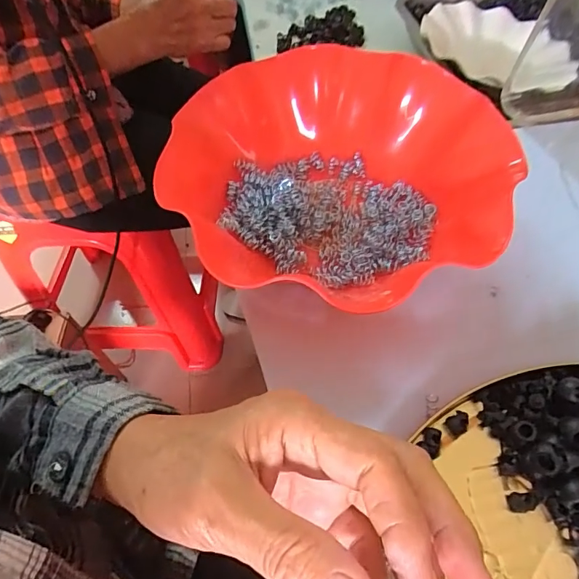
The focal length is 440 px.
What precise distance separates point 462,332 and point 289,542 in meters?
0.196

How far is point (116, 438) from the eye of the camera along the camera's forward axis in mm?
197

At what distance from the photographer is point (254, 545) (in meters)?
0.147

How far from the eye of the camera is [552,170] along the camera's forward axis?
0.358 meters

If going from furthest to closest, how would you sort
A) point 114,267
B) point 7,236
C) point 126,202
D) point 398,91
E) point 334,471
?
1. point 114,267
2. point 7,236
3. point 126,202
4. point 398,91
5. point 334,471

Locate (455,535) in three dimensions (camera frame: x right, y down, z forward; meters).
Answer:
(0.056, 0.083, 0.150)

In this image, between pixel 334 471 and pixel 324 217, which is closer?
pixel 334 471

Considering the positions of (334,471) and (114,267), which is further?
(114,267)

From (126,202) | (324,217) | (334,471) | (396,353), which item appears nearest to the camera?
(334,471)

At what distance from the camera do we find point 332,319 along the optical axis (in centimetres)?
29.6

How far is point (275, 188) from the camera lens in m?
0.335

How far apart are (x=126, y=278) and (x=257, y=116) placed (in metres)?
0.964

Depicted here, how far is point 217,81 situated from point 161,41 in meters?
0.313

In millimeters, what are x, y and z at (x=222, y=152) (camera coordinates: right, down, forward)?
(-51, -105, 340)

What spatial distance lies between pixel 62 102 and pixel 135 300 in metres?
0.768

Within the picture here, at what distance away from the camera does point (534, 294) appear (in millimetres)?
303

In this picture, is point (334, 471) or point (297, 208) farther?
point (297, 208)

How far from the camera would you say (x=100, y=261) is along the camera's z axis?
3.994 feet

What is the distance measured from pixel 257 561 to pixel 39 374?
0.156 metres

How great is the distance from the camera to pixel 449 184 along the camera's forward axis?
0.323 meters

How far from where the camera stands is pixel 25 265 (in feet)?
2.667

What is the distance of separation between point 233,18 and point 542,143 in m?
0.420

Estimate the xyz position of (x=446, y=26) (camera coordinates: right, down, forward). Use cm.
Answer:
(20.2, -33.8, 56.9)
